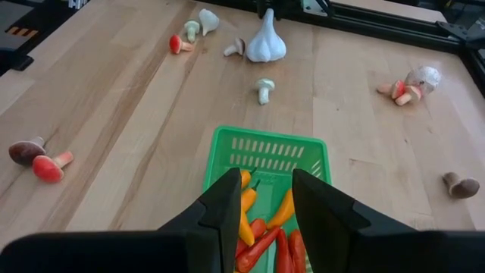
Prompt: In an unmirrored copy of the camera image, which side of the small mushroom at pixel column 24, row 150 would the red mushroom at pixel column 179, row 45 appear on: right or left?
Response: right

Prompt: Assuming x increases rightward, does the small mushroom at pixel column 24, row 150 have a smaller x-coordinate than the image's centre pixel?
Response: yes

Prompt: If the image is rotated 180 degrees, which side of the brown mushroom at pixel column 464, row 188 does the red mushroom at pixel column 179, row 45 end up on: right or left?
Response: right

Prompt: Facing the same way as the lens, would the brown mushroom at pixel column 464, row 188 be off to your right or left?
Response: right

